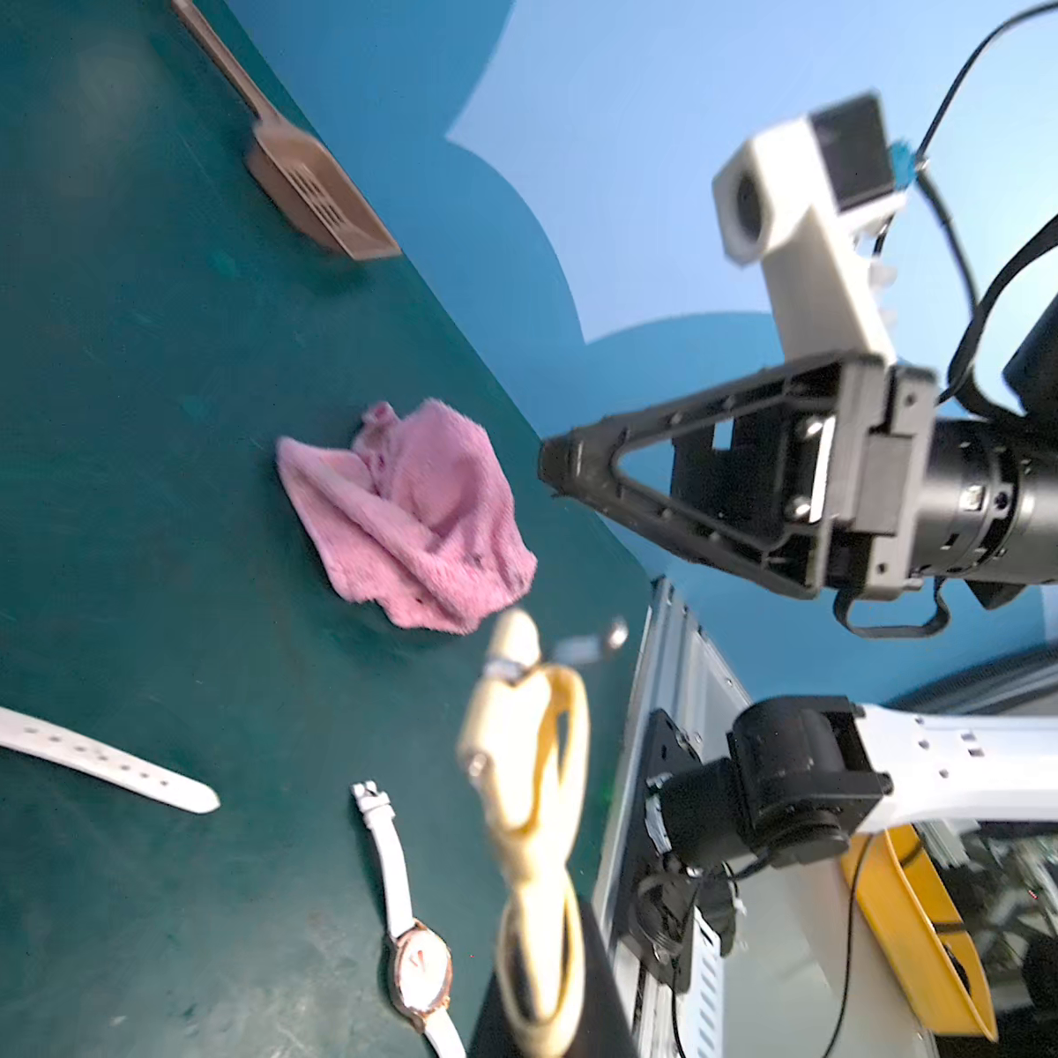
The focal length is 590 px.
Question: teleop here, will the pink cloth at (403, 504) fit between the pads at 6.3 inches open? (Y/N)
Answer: Y

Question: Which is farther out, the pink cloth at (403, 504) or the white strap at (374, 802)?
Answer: The pink cloth

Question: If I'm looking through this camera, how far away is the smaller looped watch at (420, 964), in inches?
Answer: Around 9.6 inches

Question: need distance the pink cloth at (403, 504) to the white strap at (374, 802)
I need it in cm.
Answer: Around 14.7 centimeters

